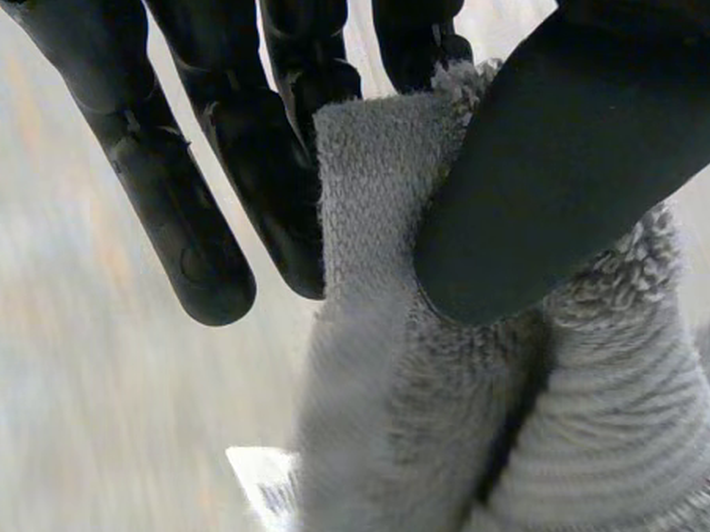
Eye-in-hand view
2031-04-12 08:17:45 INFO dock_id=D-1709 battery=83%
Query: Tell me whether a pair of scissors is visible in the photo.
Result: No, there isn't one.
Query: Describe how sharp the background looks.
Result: Blurry, with streaky motion blur
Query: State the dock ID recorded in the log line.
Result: D-1709
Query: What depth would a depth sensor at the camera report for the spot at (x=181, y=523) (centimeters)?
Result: Roughly 55.0 cm.
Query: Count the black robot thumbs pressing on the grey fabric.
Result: There is one black thumb pressing on the fabric.
